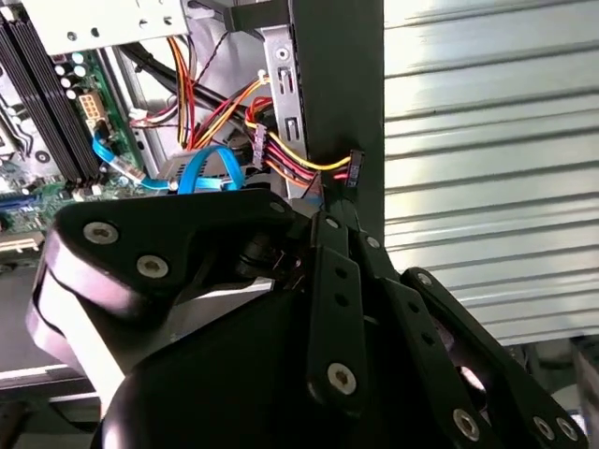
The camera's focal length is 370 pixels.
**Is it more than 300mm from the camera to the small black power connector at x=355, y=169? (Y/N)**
N

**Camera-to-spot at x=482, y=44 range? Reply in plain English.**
Roughly 315mm.

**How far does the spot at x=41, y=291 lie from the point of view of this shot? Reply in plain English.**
Roughly 75mm from the viewpoint.

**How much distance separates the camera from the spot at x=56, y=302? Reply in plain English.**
72mm, roughly.

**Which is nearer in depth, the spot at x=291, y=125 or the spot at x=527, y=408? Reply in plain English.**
I'd say the spot at x=527, y=408.

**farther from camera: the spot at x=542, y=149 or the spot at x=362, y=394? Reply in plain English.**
The more distant is the spot at x=542, y=149.

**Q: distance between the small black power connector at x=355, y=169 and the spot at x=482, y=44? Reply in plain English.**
The distance is about 240mm.

